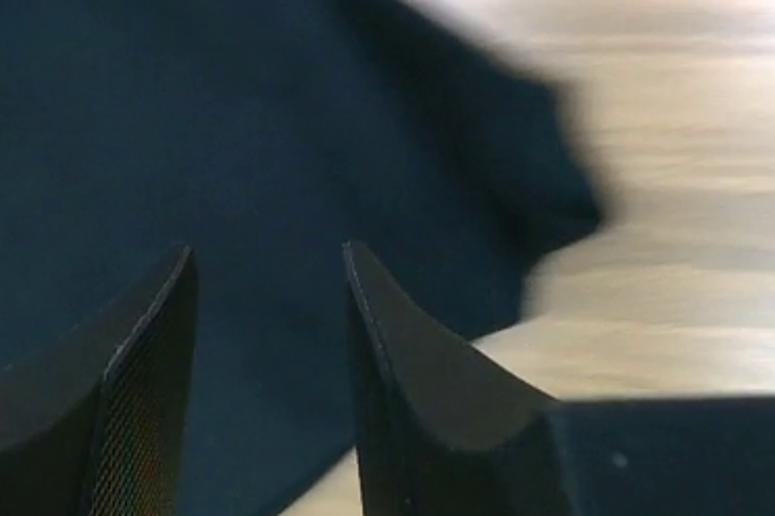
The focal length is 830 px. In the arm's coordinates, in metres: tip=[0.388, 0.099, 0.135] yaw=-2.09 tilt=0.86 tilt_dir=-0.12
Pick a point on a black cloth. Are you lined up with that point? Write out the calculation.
Black cloth: at (121, 53)
Going straight down, the gripper lands at: (430, 181)
Gap right in the picture ≈ -0.109 m
Gap up in the picture ≈ 0.041 m
Picture right, in the arm's axes = (cos(yaw), sin(yaw)) = (cos(-2.09), sin(-2.09)) = (-0.496, -0.868)
Picture up, in the arm's axes = (-sin(yaw), cos(yaw)) = (0.868, -0.496)
Move = gap right × picture right + gap up × picture up = -0.109 × (-0.496, -0.868) + 0.041 × (0.868, -0.496) = (0.090, 0.074) m
New position = tip + move = (0.388, 0.099) + (0.090, 0.074) = (0.478, 0.173) m
Distance to move = √(0.090² + 0.074²) = 0.117 m
Lined up (within 0.02 m)? 0.117 ≥ 0.02, so no
